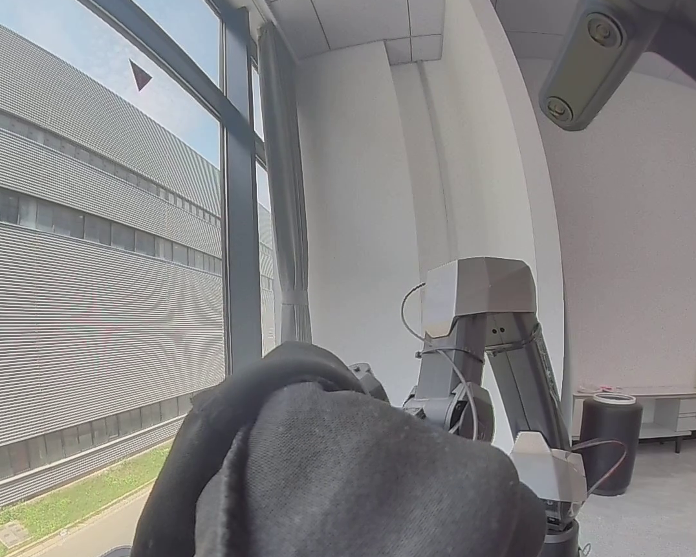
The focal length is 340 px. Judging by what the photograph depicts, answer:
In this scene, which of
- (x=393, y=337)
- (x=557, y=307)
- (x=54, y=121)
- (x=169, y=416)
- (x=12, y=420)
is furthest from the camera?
(x=393, y=337)

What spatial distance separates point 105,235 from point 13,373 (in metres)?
0.485

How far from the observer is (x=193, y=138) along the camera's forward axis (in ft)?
4.419

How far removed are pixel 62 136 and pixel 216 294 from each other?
2.840ft

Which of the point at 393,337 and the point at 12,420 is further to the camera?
the point at 393,337

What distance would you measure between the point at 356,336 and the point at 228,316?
34.79 inches

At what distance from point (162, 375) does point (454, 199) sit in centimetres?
209.1

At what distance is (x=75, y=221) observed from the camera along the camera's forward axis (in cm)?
73.3

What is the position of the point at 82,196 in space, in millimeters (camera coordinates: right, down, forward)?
(-707, -271, 767)

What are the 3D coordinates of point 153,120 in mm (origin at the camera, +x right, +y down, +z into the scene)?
(-666, -622, 1101)

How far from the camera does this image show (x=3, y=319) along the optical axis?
0.487 meters

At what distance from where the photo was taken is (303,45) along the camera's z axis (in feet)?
7.647

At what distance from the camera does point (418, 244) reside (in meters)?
2.376

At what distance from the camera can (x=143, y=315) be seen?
3.109ft

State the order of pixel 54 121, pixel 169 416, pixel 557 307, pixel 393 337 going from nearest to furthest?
pixel 54 121
pixel 169 416
pixel 557 307
pixel 393 337

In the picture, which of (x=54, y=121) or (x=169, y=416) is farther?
(x=169, y=416)

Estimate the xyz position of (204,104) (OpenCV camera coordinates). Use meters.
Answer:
(-0.595, -0.825, 1.425)

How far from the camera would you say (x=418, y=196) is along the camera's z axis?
7.847 feet

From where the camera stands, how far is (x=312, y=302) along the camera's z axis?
6.975 ft

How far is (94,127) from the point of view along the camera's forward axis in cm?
82.8

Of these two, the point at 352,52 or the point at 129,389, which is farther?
the point at 352,52

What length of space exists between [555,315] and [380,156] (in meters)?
1.415

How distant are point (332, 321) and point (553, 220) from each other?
128.5 cm
